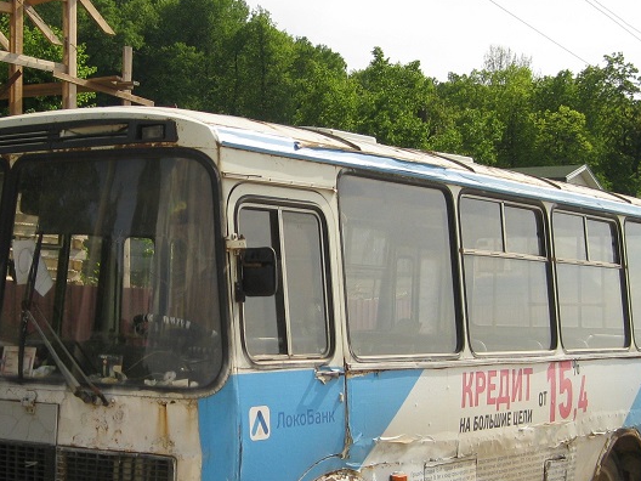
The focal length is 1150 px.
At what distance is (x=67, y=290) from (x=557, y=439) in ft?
14.4

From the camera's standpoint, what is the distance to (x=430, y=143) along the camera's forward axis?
1730 inches

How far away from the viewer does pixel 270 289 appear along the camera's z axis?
18.1ft

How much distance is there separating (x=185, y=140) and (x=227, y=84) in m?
47.3

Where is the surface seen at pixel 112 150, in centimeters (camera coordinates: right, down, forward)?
(-105, -46, 575)

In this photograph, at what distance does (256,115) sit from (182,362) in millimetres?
44892

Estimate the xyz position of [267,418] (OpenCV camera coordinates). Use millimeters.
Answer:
(-266, 898, 5748)

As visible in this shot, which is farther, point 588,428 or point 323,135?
point 588,428

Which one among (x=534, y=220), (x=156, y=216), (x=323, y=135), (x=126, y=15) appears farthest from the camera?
(x=126, y=15)

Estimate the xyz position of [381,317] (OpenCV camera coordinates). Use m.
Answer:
(0.36, 0.46, 6.89)

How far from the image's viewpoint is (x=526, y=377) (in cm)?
828

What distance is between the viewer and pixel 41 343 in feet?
18.8

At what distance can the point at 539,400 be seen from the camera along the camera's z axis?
8.42 m

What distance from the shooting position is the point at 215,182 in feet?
18.5

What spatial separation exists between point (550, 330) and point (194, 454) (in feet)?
13.4

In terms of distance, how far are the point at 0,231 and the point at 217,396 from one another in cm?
154

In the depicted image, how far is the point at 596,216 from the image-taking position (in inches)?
383

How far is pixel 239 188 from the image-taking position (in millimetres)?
5791

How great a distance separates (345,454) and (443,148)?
4365cm

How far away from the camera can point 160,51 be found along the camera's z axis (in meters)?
53.9

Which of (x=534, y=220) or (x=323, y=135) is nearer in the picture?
(x=323, y=135)

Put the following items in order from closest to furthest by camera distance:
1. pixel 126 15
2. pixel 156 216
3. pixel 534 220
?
pixel 156 216 < pixel 534 220 < pixel 126 15
